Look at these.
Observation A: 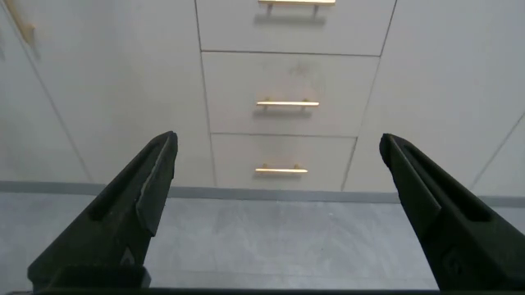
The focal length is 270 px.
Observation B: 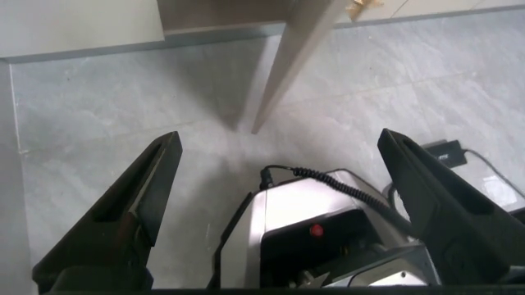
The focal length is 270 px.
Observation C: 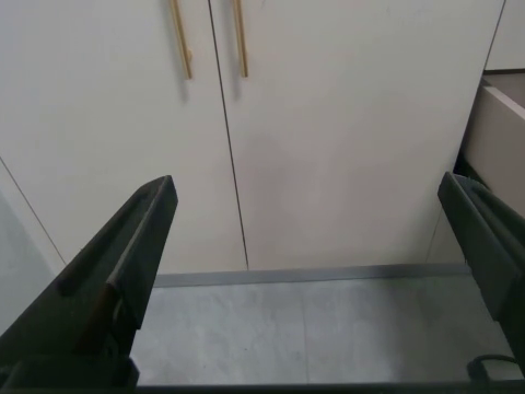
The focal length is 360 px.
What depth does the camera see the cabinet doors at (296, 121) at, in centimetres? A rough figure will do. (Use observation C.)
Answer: Approximately 60 centimetres.
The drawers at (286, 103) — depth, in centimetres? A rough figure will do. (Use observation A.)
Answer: Roughly 67 centimetres from the viewpoint.
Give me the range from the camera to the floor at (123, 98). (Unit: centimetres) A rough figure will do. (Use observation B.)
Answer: It's roughly 84 centimetres from the lens.
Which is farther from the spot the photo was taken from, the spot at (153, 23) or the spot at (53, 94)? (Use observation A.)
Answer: The spot at (53, 94).
